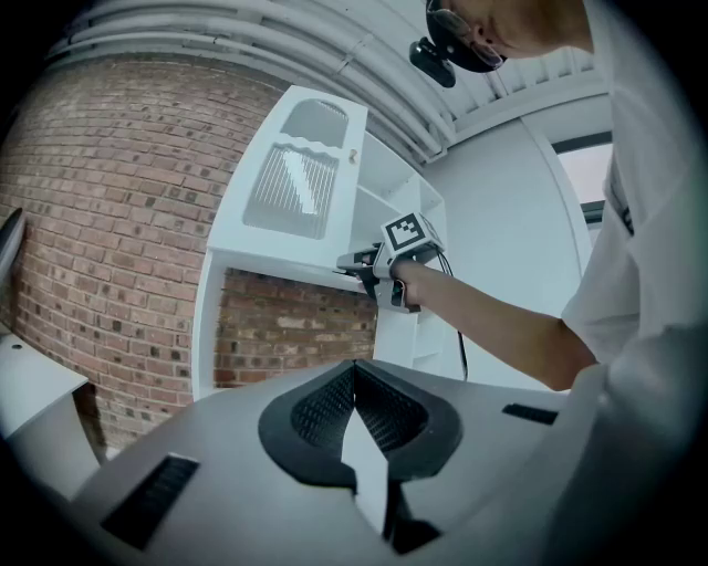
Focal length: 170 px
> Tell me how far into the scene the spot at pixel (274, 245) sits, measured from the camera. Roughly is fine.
35 centimeters
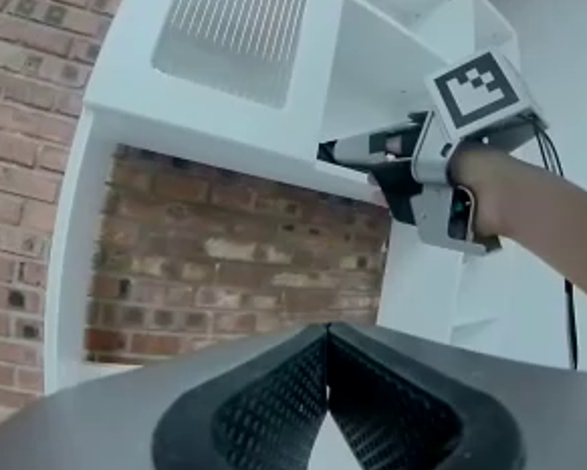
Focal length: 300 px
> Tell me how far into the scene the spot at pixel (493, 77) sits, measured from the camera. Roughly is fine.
18 centimeters
